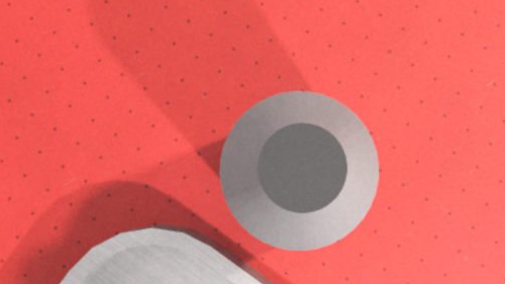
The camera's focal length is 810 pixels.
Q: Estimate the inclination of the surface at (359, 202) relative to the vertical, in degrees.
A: 31 deg
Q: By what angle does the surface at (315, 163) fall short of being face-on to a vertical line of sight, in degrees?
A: 0 deg
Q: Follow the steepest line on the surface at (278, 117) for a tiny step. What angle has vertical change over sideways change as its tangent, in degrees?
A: 59 deg
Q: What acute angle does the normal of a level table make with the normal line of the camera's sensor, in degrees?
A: 4 deg
